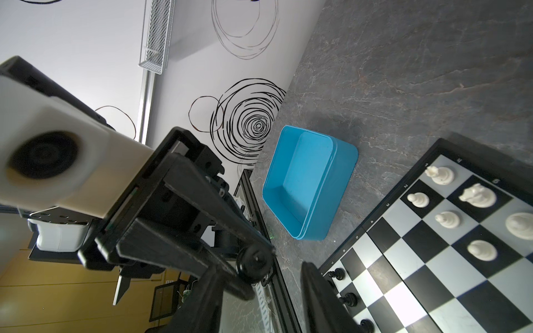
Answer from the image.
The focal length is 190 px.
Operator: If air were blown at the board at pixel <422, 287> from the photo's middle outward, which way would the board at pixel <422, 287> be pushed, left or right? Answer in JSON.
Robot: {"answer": "right"}
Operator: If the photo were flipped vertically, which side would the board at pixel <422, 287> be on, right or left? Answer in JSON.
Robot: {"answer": "right"}
